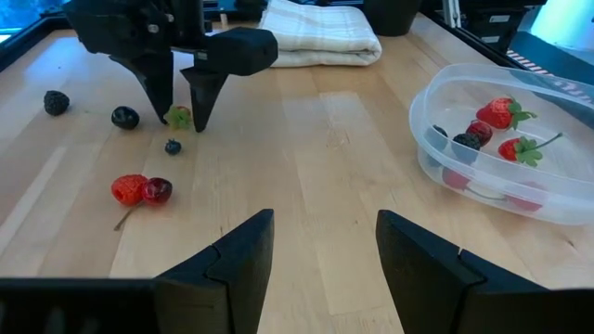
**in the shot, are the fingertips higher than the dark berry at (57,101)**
no

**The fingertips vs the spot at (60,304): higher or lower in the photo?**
higher

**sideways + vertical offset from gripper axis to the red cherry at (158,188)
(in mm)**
121 mm left / 38 mm down

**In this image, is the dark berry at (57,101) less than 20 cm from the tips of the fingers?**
no

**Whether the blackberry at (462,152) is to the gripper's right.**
yes

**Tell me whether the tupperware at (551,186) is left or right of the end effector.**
right

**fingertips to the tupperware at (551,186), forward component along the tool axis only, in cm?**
8.6 cm

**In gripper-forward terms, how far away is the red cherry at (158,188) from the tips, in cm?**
11.8 cm

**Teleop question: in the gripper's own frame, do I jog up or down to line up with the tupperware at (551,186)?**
down

